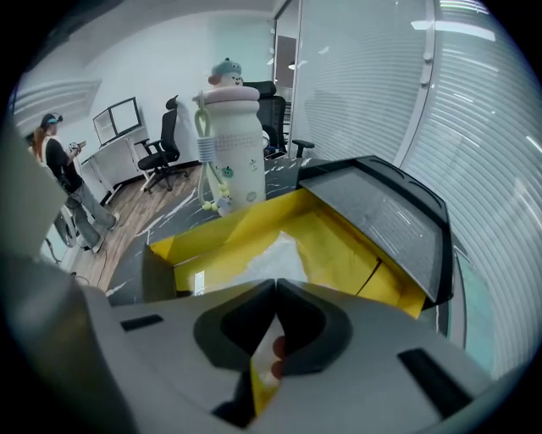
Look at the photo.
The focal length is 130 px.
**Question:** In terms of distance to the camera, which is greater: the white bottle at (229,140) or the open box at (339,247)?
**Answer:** open box

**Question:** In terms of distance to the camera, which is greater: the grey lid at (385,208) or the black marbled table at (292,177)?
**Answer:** black marbled table

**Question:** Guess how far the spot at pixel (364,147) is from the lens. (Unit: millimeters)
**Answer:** 489

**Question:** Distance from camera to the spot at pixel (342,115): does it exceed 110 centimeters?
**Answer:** No

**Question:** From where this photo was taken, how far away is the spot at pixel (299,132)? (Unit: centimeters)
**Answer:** 102.0

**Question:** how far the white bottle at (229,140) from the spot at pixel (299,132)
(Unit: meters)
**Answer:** 1.162

